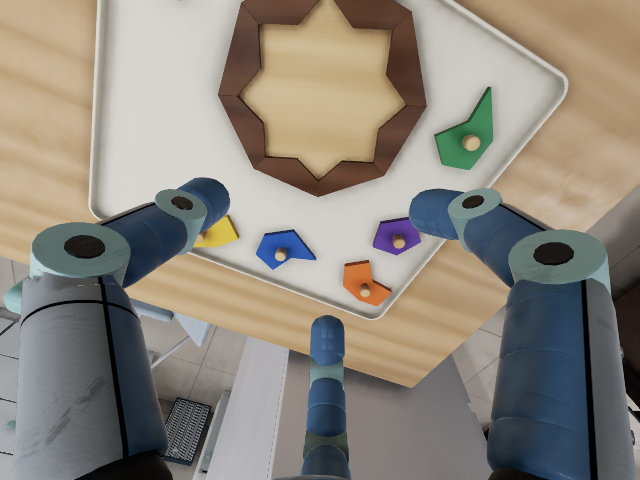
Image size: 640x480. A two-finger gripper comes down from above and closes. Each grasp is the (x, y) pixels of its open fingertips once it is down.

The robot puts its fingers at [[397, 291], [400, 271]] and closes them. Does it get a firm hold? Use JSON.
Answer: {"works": false, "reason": "misses"}

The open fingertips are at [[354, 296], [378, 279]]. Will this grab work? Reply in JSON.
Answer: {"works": true}

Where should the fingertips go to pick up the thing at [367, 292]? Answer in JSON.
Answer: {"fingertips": [[358, 275], [366, 298]]}

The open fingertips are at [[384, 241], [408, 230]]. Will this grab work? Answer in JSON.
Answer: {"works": true}

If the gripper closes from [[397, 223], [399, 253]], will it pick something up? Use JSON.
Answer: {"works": true}

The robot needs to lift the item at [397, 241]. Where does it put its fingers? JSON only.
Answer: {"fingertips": [[384, 243], [410, 234]]}

